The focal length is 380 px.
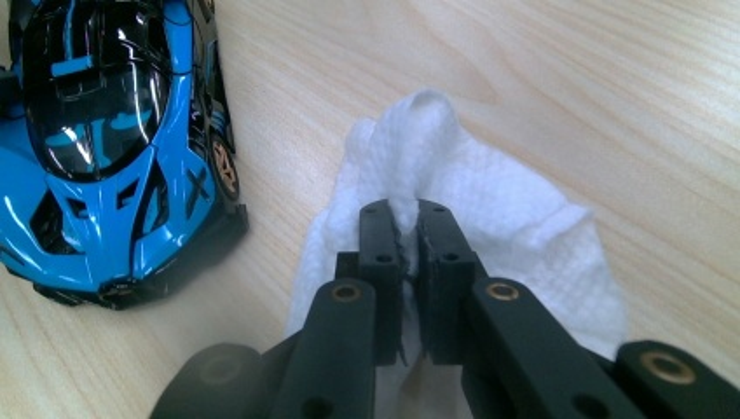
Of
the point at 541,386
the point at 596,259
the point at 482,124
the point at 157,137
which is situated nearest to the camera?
the point at 541,386

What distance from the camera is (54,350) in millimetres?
112

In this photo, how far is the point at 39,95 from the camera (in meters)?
0.111

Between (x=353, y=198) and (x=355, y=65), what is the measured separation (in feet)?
0.226

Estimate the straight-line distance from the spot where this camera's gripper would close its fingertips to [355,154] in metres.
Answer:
0.028

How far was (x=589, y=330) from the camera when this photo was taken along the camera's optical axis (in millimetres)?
84

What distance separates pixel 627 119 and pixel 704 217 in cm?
3.9

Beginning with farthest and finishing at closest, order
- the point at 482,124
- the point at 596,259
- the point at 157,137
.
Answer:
1. the point at 482,124
2. the point at 157,137
3. the point at 596,259

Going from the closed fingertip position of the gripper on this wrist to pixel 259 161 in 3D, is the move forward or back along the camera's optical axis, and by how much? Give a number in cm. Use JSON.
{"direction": "forward", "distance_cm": 2.0}

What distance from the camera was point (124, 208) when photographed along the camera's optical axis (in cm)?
10.6

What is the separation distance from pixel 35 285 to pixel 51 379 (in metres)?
0.028

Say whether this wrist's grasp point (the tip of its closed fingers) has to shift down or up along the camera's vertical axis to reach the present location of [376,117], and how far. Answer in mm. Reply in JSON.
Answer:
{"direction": "up", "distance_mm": 39}

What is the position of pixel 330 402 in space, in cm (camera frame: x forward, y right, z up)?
(4.6, -0.5, -2.4)

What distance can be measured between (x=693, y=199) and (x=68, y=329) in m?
0.195

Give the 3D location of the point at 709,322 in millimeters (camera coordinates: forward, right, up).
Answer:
(103, 93, -31)

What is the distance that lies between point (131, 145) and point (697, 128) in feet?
0.591

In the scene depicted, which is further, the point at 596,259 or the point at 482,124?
the point at 482,124

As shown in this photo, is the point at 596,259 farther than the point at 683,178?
No

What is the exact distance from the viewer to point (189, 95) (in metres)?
0.116

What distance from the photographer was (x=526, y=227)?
0.094m

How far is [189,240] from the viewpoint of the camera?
0.348 feet

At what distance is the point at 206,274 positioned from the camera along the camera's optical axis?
0.117 meters

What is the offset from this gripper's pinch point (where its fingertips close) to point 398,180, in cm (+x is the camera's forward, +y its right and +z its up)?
(-1.7, -0.1, 1.4)

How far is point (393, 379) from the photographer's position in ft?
0.284

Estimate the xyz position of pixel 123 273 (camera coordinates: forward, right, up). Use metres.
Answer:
(0.103, -0.068, -0.018)

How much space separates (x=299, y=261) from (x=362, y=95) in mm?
66

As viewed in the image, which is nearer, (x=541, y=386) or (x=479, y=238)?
(x=541, y=386)
